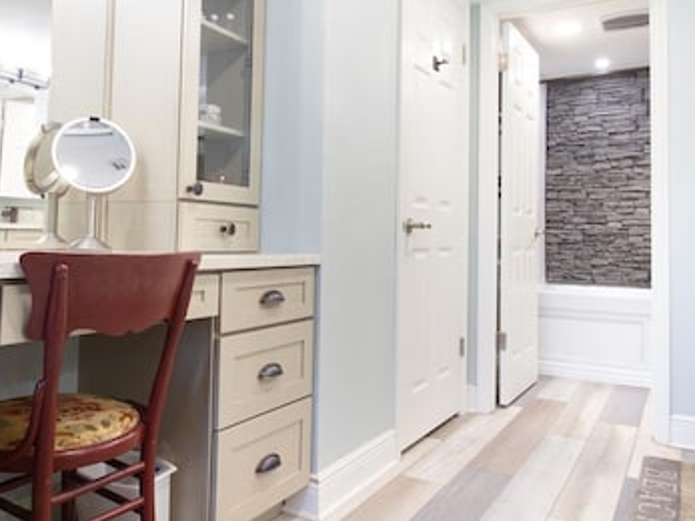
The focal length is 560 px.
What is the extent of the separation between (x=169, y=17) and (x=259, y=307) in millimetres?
995

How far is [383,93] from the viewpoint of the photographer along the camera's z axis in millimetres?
2300

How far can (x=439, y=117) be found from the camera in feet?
9.33

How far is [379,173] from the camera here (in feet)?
7.47

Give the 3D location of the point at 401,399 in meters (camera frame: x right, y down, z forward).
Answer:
(0.22, 0.59, 2.49)

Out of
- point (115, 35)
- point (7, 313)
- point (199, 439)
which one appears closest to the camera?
point (7, 313)

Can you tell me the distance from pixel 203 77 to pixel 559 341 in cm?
332

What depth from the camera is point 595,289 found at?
14.4ft

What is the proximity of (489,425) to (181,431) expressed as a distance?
190 cm

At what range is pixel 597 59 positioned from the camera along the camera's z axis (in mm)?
4434

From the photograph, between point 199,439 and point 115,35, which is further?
point 115,35

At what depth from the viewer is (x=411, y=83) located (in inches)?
99.5

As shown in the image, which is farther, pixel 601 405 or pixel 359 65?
pixel 601 405

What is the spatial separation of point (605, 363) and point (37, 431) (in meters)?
3.82

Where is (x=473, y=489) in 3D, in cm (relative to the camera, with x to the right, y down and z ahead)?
(46, 85, 222)

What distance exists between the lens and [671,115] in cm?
284

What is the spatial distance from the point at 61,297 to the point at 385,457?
164 cm

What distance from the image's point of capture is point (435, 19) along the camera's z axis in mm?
2782

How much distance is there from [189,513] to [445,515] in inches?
35.5

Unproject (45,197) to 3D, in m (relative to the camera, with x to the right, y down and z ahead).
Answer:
(-0.95, -0.20, 1.69)

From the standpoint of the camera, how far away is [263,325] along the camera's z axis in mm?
1684

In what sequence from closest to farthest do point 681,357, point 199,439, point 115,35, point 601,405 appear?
point 199,439 → point 115,35 → point 681,357 → point 601,405

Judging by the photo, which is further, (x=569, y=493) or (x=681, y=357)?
(x=681, y=357)
